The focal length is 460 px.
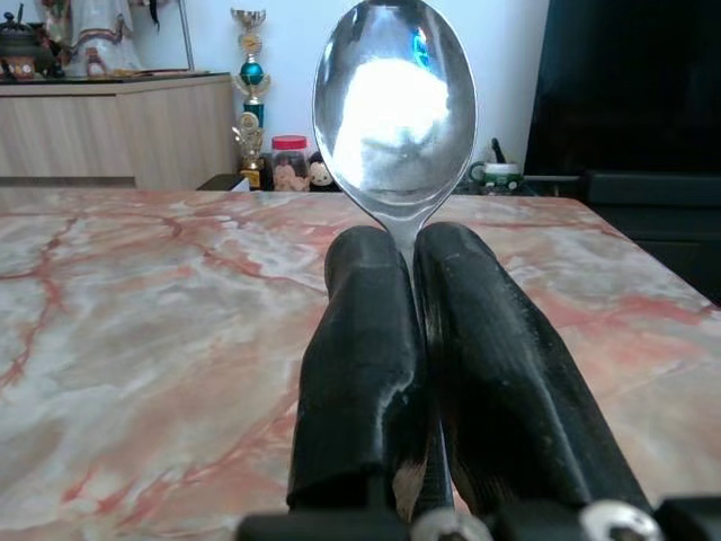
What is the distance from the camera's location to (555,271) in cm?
49.0

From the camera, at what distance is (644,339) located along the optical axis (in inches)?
14.40

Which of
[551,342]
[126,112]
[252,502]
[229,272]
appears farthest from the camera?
[126,112]

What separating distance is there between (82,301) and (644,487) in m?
0.46

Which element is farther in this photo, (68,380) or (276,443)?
(68,380)

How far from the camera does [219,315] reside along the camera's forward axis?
41.0 centimetres

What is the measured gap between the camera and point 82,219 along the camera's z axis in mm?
667

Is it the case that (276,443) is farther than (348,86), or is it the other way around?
(276,443)

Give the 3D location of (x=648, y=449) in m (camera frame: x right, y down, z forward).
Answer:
(0.167, 0.105, 0.262)

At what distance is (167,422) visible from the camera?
0.29m

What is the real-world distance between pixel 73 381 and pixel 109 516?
0.13m

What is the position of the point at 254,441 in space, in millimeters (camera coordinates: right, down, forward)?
(-63, 103, 272)

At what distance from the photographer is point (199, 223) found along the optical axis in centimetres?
64.3

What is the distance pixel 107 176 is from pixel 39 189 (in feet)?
0.52

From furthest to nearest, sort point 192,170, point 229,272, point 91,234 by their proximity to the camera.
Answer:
1. point 192,170
2. point 91,234
3. point 229,272

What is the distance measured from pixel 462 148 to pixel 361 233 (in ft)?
0.13

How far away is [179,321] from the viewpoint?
39.8 cm

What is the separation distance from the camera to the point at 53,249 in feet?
1.82

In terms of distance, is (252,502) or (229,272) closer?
(252,502)

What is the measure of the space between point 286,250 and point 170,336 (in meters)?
0.20

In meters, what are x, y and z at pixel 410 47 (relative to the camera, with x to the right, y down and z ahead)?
(0.013, -0.054, 0.112)

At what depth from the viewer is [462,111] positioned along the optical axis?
0.11 metres

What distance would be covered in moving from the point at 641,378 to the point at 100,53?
1492 millimetres
